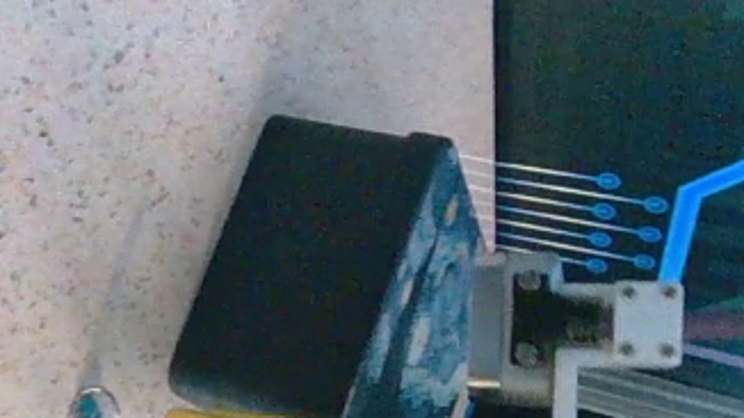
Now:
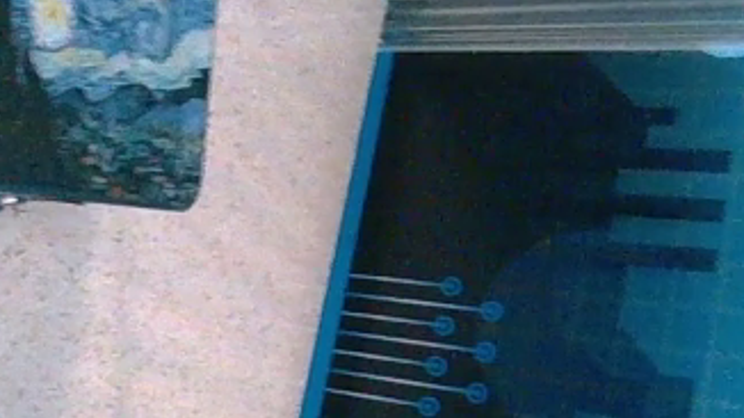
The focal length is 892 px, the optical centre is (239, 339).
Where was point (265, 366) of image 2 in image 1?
out of view
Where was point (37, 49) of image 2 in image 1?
[406, 365]
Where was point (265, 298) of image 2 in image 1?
out of view
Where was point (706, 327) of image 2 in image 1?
out of view
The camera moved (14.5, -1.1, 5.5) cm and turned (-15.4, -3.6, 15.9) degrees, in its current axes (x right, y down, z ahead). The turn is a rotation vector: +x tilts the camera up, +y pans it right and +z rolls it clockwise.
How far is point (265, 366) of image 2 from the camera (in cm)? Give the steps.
In image 1: out of view, so can't triangulate
Depth ≈ 67.4 cm
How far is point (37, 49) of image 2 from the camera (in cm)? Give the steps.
In image 1: (406, 365)
Lens distortion: small
With the camera's turn undone = (406, 365) rotated by (15.4, 3.6, -15.9) degrees = (438, 65)
Parallax in x = 438 - 37 = 401 px
Pixels from centre = 438 - 239 = 199 px
Depth = (focal length × move right - pixels from centre × move ahead) / parallax = (892 × 14.5 - 199 × 5.5) / 401 = (12934 - 1094.5) / 401 = 11839.5 / 401 = 29.5 cm
